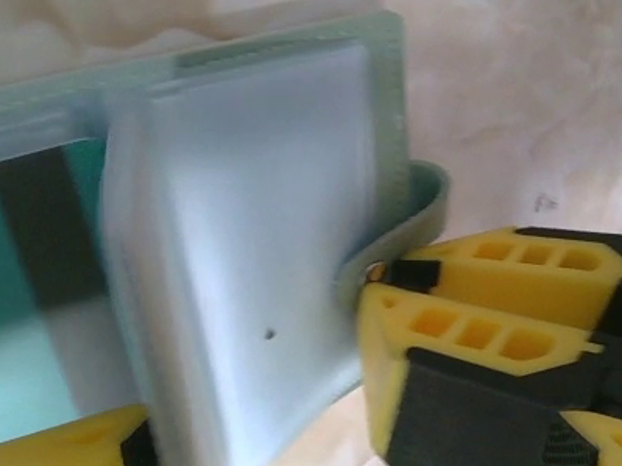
**i need the depth for the point at [328, 437]
[centimetres] Reply in plain English.**
That's 18.6cm.

**depth from camera for the point at [84, 181]
[centimetres] Reply in plain English.**
It's roughly 11.8cm from the lens.

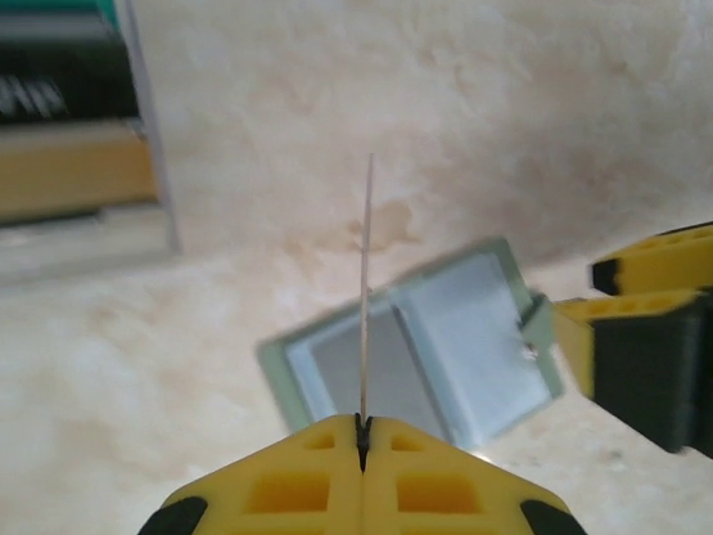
**i need the depth for the credit card at [368, 282]
[centimetres] Reply in plain English.**
That's 27.7cm.

**depth from camera for the open card holder at [459, 333]
[centimetres] Reply in plain English.**
It's roughly 28.4cm from the lens.

